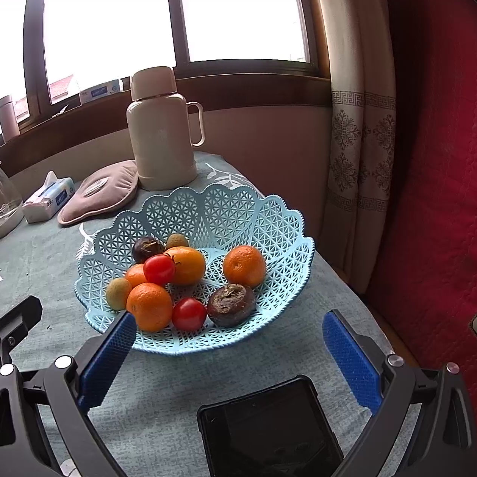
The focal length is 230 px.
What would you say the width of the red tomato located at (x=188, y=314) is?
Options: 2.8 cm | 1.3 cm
2.8 cm
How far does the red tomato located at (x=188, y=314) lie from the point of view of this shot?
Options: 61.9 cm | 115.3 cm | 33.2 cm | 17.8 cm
17.8 cm
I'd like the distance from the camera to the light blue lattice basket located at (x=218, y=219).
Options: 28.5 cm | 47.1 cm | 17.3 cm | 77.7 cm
28.5 cm
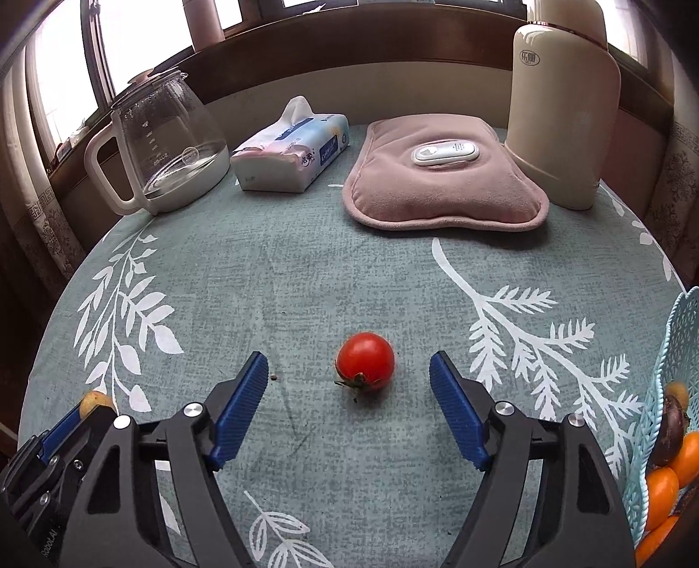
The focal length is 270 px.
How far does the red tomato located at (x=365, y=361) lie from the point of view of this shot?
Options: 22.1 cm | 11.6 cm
11.6 cm
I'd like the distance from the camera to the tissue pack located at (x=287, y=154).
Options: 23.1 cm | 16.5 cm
23.1 cm
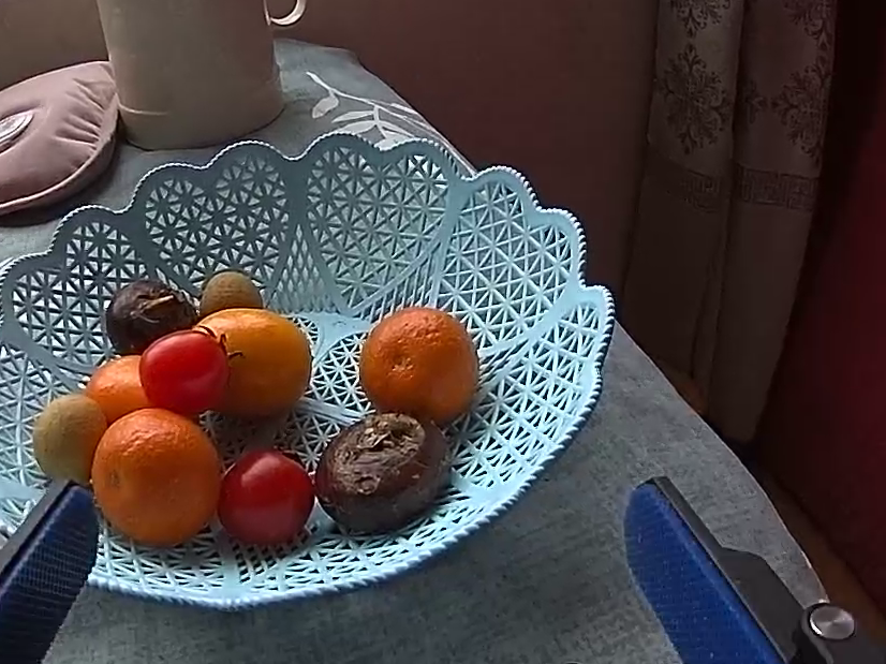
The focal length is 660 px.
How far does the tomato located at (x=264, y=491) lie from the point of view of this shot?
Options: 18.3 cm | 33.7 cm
18.3 cm
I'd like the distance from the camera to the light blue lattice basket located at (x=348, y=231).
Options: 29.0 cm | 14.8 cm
29.0 cm
